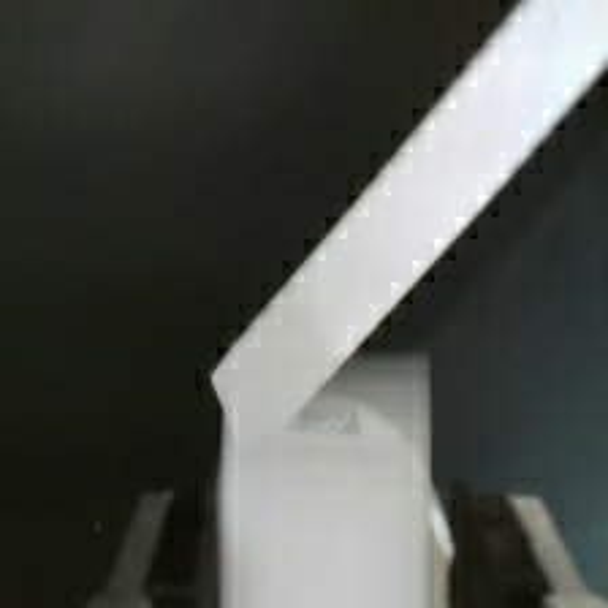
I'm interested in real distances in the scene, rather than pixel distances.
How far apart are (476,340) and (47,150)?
166 mm

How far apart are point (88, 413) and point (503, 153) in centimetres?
15.7

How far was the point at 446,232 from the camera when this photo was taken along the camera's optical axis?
0.127 metres

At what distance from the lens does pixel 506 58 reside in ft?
0.402

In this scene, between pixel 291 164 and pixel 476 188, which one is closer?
pixel 476 188

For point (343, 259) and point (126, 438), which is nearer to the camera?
point (343, 259)

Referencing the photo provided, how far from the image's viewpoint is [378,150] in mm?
156

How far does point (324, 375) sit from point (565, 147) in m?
0.099

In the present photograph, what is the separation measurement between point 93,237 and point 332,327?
9.7cm

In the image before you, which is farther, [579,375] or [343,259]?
[579,375]

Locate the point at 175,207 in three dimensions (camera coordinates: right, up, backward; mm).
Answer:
(-50, 19, -161)

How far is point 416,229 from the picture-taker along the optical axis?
0.417 ft

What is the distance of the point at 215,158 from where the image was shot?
159mm

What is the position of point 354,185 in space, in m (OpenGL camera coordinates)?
(0.017, 0.023, -0.157)

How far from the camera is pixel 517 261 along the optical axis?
0.156 m

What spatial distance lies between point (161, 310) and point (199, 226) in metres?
0.024

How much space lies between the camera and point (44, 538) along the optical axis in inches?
6.84

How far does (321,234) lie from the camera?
159mm

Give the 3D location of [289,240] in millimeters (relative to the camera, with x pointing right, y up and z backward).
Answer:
(-7, 12, -160)

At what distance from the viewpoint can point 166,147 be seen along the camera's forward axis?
0.160 m

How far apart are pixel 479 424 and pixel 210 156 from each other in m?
0.115
